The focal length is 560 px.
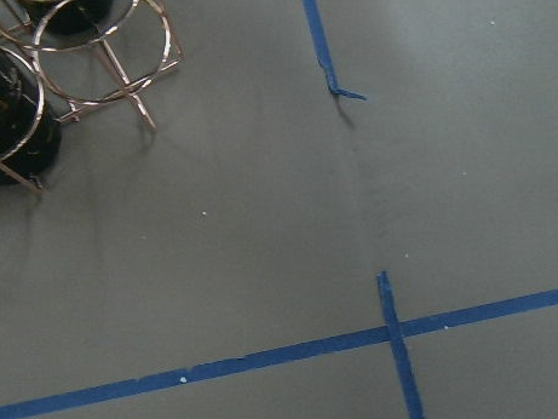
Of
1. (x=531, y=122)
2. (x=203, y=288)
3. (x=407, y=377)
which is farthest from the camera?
(x=531, y=122)

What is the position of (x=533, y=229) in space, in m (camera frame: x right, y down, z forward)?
(0.172, 0.013, 0.372)

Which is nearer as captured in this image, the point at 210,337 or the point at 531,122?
the point at 210,337

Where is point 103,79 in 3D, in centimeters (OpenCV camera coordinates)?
(-12.8, -9.5, 42.3)

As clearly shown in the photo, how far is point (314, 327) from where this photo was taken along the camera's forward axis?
360mm

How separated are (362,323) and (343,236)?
59 mm

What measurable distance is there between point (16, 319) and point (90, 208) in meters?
0.084

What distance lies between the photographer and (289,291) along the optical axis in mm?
368

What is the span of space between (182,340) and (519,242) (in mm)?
232

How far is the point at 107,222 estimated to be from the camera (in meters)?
0.389

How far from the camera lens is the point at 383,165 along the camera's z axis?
39.2cm

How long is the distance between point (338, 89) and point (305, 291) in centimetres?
15.0

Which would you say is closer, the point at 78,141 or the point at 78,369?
the point at 78,369

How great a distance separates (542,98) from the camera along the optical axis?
0.402 m

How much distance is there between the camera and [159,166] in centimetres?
40.0

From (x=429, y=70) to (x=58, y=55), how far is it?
0.274 meters

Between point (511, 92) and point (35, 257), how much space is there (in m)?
0.352

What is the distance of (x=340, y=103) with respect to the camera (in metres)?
0.408

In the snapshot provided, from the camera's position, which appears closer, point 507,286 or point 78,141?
point 507,286

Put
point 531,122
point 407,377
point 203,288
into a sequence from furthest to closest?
point 531,122, point 203,288, point 407,377

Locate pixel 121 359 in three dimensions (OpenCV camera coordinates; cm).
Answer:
(-9.9, 9.5, 36.0)

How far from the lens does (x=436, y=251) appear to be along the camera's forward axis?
1.218 feet

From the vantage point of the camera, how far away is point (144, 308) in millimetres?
369
